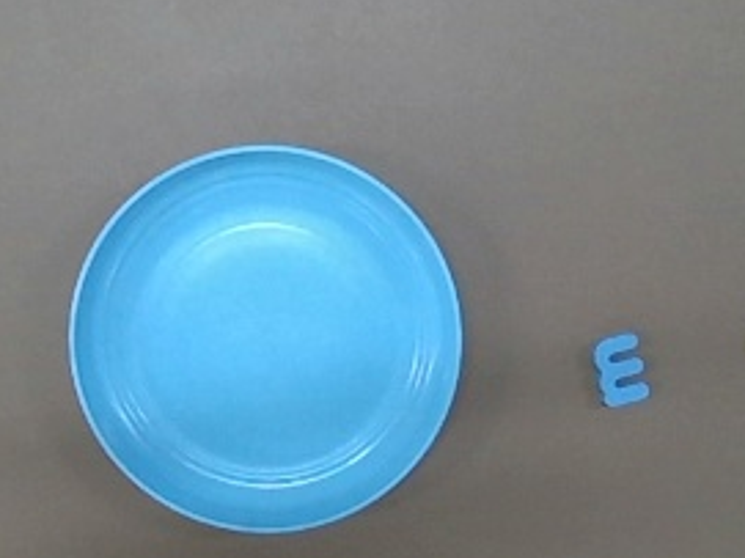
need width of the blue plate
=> Close to 19.5cm.
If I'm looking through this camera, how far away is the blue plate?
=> 55.2cm.
